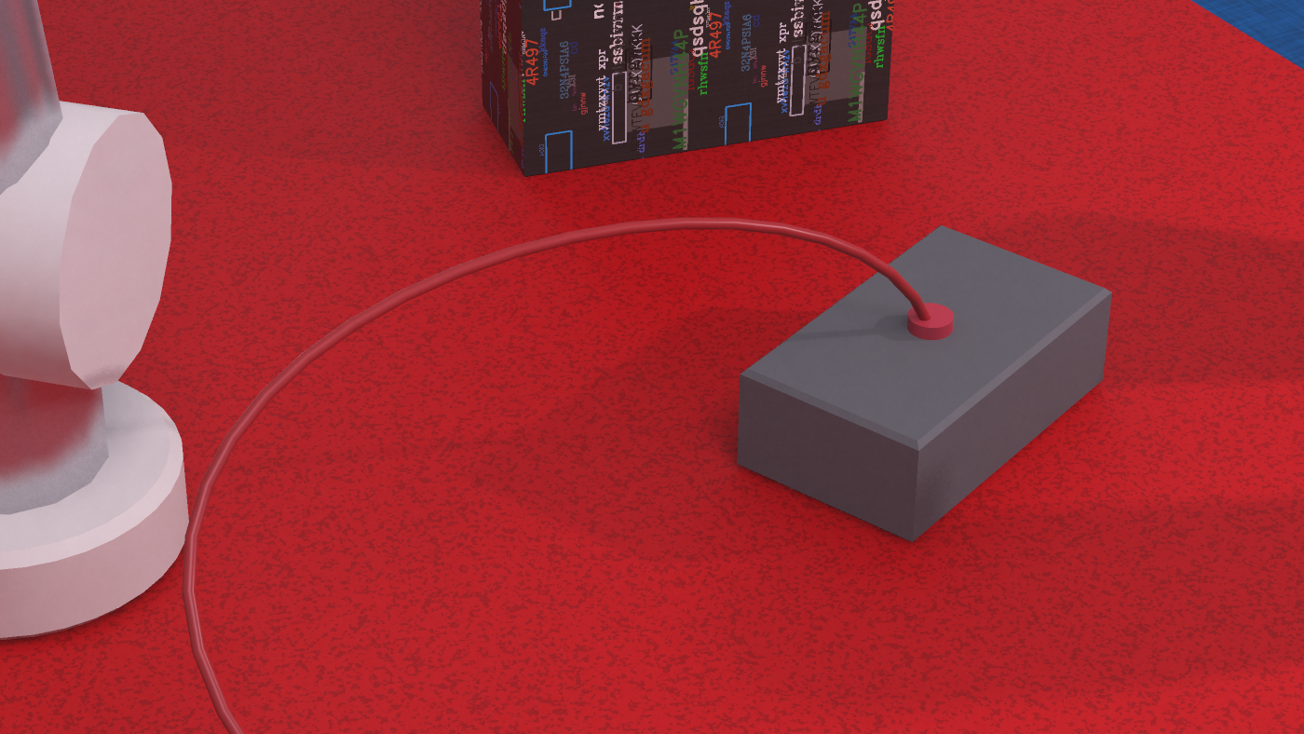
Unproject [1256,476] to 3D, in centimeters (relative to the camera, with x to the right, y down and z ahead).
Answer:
(20.8, 3.8, 109.5)

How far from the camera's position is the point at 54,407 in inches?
39.36

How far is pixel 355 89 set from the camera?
1.318m

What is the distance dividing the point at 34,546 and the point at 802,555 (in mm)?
251

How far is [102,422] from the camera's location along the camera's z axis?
1.029 m

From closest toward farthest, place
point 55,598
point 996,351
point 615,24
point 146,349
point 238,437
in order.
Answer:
point 238,437, point 55,598, point 996,351, point 146,349, point 615,24

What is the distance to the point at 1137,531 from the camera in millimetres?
1068

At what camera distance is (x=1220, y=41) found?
1.360m

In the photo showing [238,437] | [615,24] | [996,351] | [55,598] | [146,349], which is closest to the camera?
[238,437]

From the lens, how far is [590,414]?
1.123 metres

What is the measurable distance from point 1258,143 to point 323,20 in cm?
40.1

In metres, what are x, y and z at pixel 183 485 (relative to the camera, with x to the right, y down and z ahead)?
(-0.154, 0.039, 1.048)

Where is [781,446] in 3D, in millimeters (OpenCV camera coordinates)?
(44, 27, 1077)

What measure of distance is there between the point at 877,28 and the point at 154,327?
318 millimetres

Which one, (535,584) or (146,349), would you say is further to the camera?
(146,349)

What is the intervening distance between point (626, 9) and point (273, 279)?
0.570ft

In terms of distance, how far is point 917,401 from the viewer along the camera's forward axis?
1058 mm

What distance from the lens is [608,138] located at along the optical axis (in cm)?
126.1

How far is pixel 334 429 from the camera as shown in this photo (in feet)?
3.652

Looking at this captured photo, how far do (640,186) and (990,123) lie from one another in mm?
153

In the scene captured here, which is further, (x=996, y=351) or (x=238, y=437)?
(x=996, y=351)

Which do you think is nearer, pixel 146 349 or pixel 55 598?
pixel 55 598

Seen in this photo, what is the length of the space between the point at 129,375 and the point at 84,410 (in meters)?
0.129
